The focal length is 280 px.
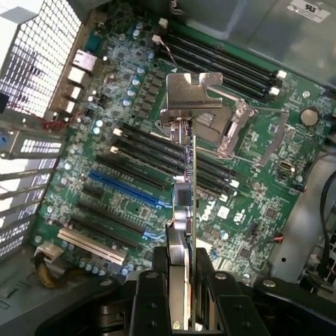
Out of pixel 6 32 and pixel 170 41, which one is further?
pixel 170 41

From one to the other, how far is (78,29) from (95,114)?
0.307 feet

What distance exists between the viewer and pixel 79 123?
0.33m

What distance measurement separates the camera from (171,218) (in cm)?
33.6

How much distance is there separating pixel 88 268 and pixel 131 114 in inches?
7.65

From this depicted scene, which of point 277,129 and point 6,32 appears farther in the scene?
point 277,129

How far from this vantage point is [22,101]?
245 mm

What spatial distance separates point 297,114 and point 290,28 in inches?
4.22

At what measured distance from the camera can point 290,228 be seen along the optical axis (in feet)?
1.14

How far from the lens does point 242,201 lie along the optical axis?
0.33 meters

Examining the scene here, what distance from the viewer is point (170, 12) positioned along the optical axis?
1.031 feet

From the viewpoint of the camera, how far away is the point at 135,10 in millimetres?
327

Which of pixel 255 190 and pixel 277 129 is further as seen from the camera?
pixel 255 190

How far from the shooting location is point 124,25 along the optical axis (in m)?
0.33

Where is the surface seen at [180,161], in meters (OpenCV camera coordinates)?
(0.014, -0.008, 0.328)

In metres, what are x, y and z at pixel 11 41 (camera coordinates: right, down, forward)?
(-0.105, -0.085, 0.182)

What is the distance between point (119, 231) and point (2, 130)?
6.95 inches
